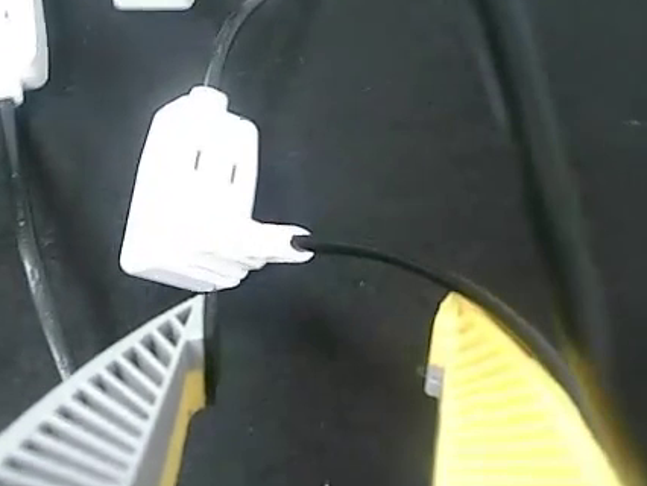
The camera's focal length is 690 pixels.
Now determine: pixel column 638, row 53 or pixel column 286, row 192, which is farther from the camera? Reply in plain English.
Pixel column 638, row 53 is deeper.
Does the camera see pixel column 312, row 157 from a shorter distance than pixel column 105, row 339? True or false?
False
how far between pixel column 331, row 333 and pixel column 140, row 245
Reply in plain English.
Straight line: 59 mm.
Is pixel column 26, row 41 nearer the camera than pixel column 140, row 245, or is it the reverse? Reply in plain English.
The nearer one is pixel column 140, row 245.
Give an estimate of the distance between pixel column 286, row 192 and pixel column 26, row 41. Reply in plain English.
Roughly 96 mm in a straight line.
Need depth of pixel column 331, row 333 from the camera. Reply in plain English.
It's about 194 mm away.
